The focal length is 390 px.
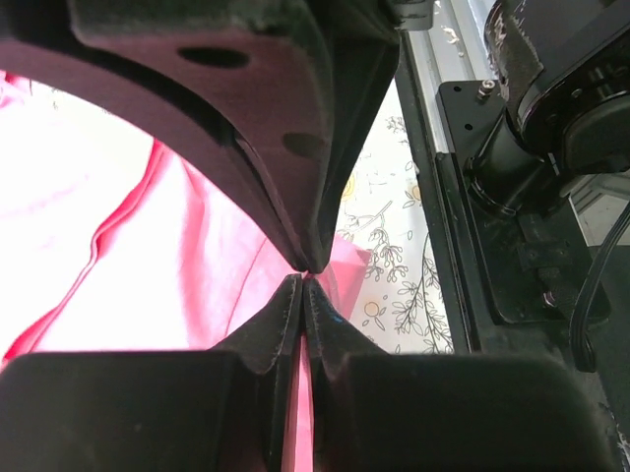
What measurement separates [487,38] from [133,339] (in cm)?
25.7

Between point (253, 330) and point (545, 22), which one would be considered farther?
point (545, 22)

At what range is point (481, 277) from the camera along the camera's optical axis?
0.245m

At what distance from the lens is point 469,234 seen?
0.849 feet

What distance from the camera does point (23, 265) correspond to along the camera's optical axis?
25.3cm

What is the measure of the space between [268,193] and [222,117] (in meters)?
0.028

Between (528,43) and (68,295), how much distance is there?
0.286 metres

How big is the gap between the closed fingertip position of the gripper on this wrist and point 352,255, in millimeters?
109

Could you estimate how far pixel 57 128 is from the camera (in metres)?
0.307

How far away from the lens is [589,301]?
18.3 centimetres

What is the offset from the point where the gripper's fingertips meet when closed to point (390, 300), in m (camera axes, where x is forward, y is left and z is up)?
(0.090, -0.053, -0.020)

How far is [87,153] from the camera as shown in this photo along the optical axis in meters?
0.292

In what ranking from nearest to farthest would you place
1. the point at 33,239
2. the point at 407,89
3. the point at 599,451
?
1. the point at 599,451
2. the point at 33,239
3. the point at 407,89

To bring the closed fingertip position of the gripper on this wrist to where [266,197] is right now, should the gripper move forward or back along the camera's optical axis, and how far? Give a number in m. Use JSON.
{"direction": "back", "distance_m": 0.054}

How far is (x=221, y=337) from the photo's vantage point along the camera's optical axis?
0.230 m

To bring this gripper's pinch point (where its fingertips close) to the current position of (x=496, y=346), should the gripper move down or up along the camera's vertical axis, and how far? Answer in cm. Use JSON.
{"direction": "down", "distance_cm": 4.6}

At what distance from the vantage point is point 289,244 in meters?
0.119

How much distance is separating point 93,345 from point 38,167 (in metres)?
0.152

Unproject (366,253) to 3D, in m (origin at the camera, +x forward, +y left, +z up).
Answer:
(0.254, -0.039, -0.009)

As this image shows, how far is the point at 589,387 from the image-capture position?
21.5cm

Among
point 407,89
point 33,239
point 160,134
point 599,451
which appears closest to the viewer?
point 599,451

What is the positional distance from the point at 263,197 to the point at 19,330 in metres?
0.224

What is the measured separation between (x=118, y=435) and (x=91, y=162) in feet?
0.909

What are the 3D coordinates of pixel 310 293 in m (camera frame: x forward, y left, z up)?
(0.121, -0.001, -0.017)

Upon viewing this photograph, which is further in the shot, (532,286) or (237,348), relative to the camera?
(532,286)

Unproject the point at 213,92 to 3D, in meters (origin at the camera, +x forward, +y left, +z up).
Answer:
(0.054, 0.013, 0.021)

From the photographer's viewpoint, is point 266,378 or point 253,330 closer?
point 266,378
